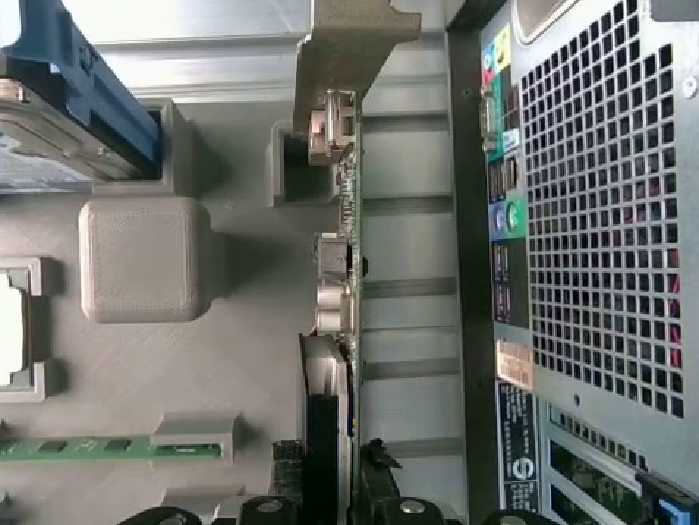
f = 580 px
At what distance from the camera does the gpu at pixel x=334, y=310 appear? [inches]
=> 6.0 inches.
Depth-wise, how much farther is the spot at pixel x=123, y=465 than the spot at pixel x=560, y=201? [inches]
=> 2.2 inches.
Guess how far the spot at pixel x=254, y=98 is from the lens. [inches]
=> 11.0 inches.
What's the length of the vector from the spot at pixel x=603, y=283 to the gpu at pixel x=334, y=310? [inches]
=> 3.4 inches.
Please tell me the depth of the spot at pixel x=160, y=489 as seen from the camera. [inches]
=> 10.4 inches.
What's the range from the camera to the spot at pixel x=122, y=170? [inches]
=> 8.4 inches.
